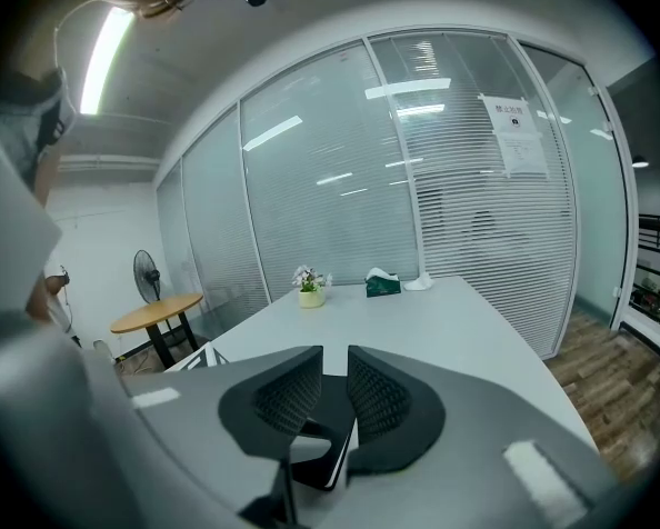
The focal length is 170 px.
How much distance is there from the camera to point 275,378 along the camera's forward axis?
0.066 metres

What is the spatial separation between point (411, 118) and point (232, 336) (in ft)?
4.258

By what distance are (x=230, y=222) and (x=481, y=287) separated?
175.3 centimetres

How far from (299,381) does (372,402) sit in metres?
0.042

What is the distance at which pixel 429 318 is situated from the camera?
458mm

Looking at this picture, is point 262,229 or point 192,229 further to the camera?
point 192,229

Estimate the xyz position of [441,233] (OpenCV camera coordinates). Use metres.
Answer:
(0.548, -0.152, 0.726)

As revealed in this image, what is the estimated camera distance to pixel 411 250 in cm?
80.8

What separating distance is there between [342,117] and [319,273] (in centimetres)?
93.7

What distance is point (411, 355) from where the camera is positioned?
334 millimetres

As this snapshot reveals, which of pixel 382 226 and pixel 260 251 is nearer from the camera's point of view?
pixel 382 226

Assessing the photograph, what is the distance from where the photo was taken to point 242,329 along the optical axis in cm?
63.3

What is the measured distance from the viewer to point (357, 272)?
94.6 cm

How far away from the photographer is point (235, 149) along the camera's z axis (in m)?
1.081

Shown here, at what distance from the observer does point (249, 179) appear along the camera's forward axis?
1.087 m

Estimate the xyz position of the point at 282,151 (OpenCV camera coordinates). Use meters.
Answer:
(-0.307, -0.722, 0.945)

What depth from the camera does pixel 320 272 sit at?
1.036 metres

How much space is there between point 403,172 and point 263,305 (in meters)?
1.322

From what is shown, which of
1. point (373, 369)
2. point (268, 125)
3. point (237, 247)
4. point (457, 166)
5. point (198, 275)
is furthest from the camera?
point (198, 275)

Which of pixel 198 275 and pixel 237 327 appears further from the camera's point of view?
pixel 198 275

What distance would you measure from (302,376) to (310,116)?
1222 millimetres

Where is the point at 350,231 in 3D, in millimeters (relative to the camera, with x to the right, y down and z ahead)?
(112, -180, 908)

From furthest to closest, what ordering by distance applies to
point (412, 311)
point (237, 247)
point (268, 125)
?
point (237, 247) → point (268, 125) → point (412, 311)
